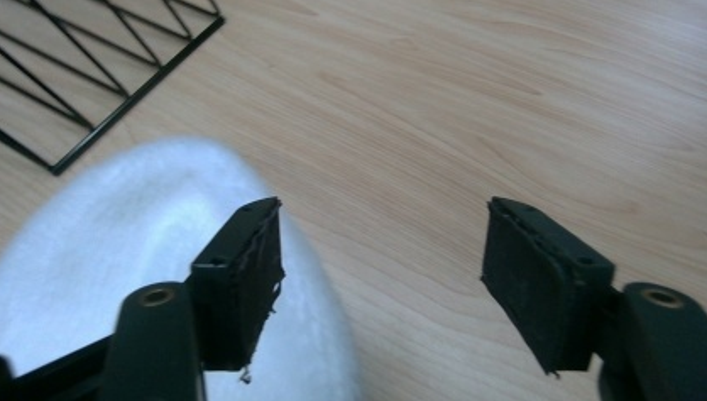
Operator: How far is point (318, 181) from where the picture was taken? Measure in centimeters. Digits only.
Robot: 21.8
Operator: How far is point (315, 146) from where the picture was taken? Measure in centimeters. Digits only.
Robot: 22.9
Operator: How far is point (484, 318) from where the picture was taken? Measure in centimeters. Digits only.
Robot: 18.4
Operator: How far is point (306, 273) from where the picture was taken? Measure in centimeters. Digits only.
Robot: 16.7
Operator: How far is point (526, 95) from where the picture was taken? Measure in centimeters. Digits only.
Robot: 25.1
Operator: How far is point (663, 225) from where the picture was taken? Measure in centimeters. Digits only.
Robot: 20.9
